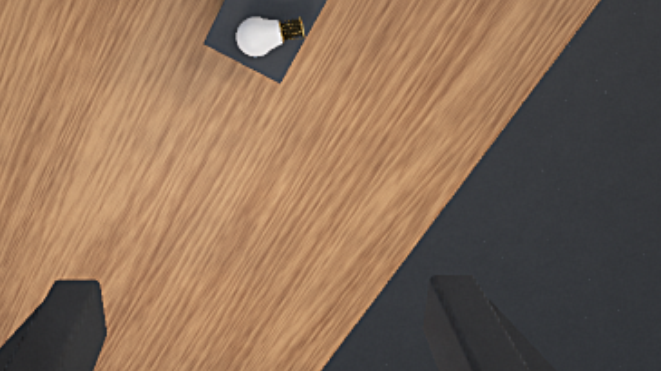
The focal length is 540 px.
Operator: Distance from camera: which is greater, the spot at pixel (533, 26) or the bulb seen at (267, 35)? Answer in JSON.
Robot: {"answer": "spot at pixel (533, 26)"}
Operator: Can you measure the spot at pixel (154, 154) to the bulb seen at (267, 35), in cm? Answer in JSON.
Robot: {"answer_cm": 16.4}
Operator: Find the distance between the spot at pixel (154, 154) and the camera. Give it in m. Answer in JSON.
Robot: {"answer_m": 0.417}
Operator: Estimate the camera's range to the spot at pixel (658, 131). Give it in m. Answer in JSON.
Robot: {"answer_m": 1.507}
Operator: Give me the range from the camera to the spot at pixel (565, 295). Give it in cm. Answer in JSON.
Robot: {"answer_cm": 172.0}
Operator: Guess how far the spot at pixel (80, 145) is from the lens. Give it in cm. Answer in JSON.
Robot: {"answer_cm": 40.6}
